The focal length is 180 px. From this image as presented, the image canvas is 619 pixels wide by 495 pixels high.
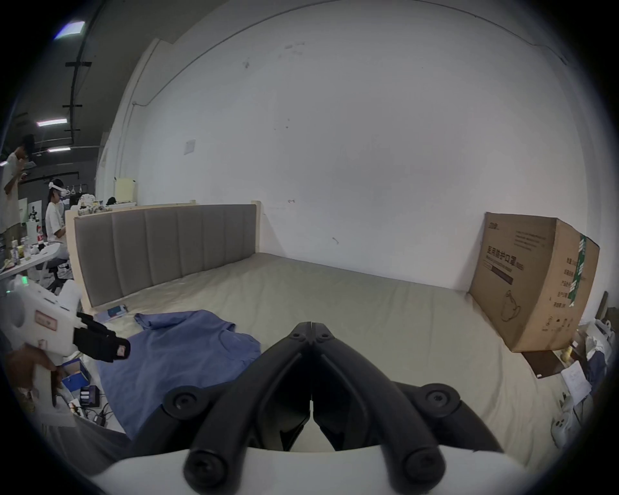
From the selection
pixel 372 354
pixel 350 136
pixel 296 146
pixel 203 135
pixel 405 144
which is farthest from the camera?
pixel 203 135

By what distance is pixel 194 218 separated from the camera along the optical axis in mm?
805

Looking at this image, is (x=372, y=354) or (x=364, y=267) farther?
(x=364, y=267)

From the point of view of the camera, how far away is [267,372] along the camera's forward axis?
6.2cm

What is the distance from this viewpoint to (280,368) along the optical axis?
0.066m

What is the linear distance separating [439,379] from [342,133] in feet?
4.122

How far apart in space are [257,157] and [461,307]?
161.6 centimetres

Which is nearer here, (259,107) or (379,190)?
(379,190)

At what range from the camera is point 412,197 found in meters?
0.917

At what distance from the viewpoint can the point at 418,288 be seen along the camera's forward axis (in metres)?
0.870

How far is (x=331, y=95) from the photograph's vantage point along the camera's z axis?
954mm

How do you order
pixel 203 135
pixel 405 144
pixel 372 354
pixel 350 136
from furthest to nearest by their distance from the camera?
pixel 203 135, pixel 350 136, pixel 405 144, pixel 372 354

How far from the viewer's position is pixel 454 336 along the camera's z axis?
18.32 inches

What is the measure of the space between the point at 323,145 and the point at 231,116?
38.72 inches

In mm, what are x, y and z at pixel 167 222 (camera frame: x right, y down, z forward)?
(-634, -114, 661)

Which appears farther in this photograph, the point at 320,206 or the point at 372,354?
the point at 320,206

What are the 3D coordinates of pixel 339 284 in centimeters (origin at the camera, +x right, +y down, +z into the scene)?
(15.2, 18.1, 88.4)

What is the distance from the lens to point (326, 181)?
43.25 inches

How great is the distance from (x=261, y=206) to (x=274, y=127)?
612 millimetres

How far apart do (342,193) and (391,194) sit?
29.5 cm

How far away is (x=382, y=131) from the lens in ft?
2.944

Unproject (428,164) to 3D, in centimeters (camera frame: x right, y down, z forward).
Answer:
(68.2, -47.5, 83.6)

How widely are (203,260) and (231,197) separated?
0.730 meters
